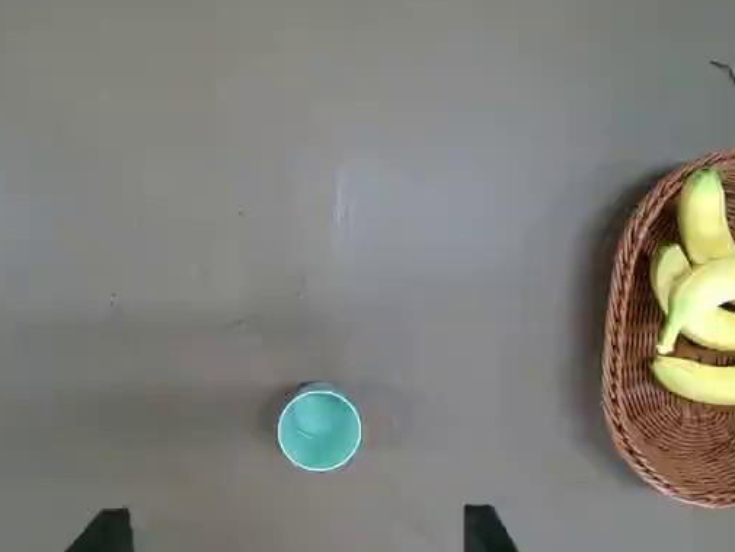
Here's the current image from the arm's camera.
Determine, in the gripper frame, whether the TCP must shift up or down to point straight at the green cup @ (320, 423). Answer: down
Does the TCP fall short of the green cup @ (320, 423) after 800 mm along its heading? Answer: no
